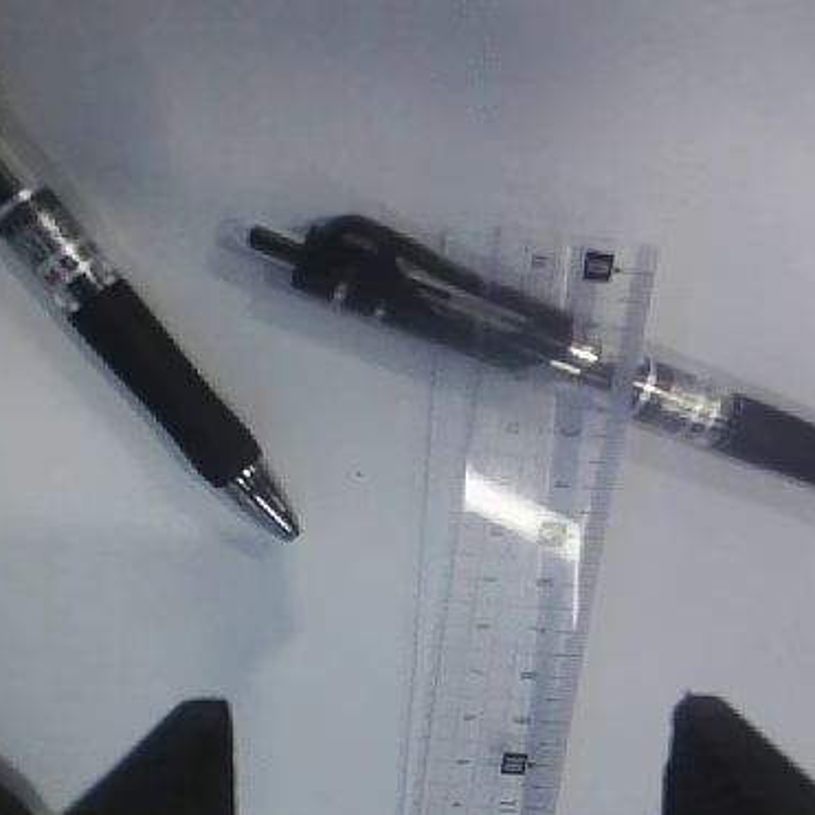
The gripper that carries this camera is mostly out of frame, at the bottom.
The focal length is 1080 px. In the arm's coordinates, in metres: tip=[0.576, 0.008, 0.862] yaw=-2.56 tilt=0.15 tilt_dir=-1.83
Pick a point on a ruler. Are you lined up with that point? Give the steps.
Ruler: pixel (523, 662)
Spot straight below the gripper: (392, 534)
Gap right in the image: about 0.027 m
Gap up in the image: about -0.027 m
Image right, in the arm's axes = (cos(yaw), sin(yaw)) = (cos(-2.56), sin(-2.56)) = (-0.836, -0.549)
Image up, in the arm's axes = (-sin(yaw), cos(yaw)) = (0.549, -0.836)
Move = gap right * image right + gap up * image up = 0.027 * (-0.836, -0.549) + (-0.027) * (0.549, -0.836) = (-0.037, 0.008) m
Goal = tip + move = (0.576, 0.008) + (-0.037, 0.008) = (0.539, 0.016) m
Distance to move = sqrt((-0.037)^2 + 0.008^2) = 0.038 m
Lined up (within 0.02 m)? 0.038 >= 0.02, so no
